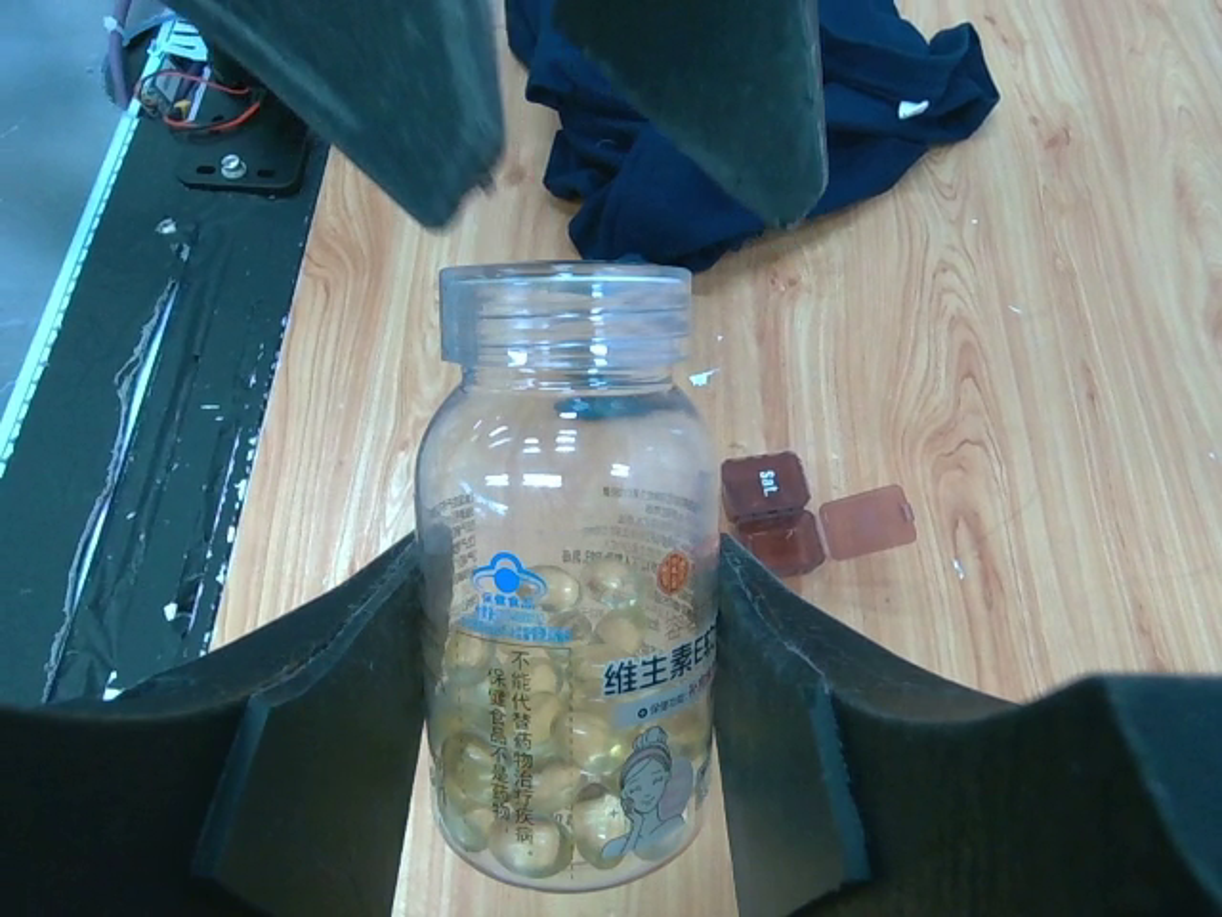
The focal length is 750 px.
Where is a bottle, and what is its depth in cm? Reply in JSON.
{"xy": [566, 476], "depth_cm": 10.5}
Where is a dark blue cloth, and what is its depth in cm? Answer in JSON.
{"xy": [652, 209], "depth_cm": 38.4}
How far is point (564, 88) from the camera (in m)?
0.404
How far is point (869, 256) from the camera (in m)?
0.434
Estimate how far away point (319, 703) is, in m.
0.083
